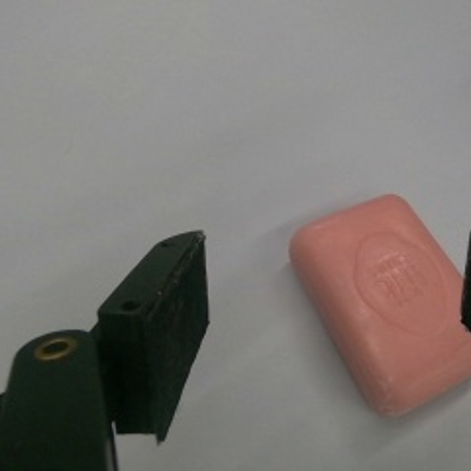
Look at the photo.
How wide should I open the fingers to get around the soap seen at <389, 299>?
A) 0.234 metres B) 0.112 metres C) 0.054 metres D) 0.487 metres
C)
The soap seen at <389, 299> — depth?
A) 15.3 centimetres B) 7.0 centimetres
A)
